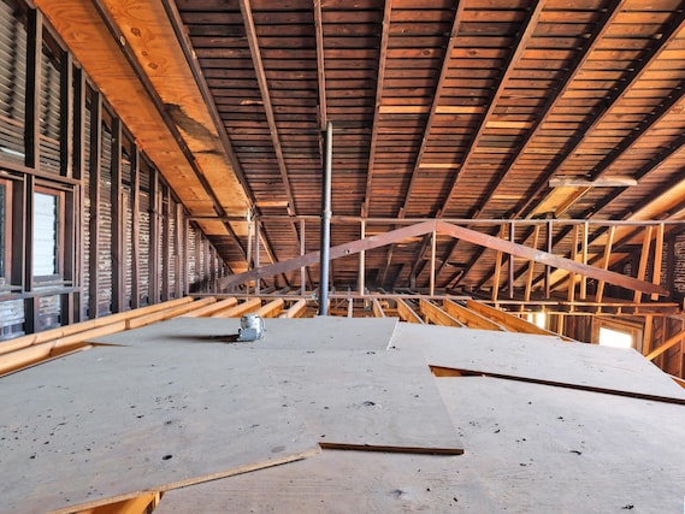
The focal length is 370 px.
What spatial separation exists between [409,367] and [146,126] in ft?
14.2

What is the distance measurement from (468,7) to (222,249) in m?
5.79

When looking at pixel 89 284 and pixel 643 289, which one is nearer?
pixel 89 284

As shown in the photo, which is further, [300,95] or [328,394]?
[300,95]

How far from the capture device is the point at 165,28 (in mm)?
3468

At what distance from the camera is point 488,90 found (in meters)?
4.19

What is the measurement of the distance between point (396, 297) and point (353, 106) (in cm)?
286

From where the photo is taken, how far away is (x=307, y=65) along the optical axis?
12.7ft

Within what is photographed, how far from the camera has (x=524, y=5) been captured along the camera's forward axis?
329 cm

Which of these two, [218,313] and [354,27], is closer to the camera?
[354,27]

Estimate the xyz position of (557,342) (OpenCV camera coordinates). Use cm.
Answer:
(168, 67, 285)

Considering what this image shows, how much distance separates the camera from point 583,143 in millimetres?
4758

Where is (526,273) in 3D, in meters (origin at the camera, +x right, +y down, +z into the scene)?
(3.91, 0.36, 7.76)

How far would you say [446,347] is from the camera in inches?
101

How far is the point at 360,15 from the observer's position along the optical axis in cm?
341

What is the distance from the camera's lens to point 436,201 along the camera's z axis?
621 cm

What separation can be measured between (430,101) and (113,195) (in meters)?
3.92

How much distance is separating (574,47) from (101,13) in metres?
4.50

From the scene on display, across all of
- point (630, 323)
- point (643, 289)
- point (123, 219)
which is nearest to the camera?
point (123, 219)

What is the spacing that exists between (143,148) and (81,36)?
1.44 m

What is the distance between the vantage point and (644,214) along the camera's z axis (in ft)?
19.9

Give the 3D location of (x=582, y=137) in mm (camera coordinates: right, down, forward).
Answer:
(3024, -1502, 4614)

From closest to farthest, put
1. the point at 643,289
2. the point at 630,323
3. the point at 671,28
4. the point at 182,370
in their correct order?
1. the point at 182,370
2. the point at 671,28
3. the point at 643,289
4. the point at 630,323
